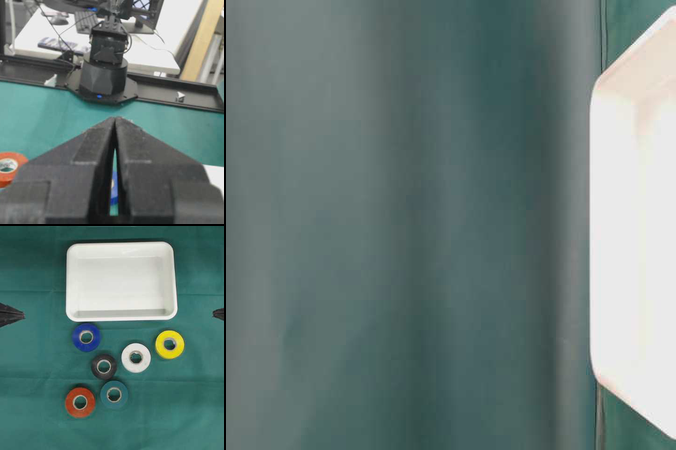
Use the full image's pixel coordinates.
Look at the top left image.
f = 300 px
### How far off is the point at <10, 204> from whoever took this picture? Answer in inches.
approx. 3.0 inches

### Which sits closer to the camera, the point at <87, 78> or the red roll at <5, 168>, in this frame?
the red roll at <5, 168>

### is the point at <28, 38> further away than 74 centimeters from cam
yes

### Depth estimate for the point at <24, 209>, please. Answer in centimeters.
approx. 7.4 centimeters

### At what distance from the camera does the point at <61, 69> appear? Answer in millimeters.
approx. 907 millimeters

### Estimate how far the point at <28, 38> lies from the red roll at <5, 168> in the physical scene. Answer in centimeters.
approx. 80.4 centimeters

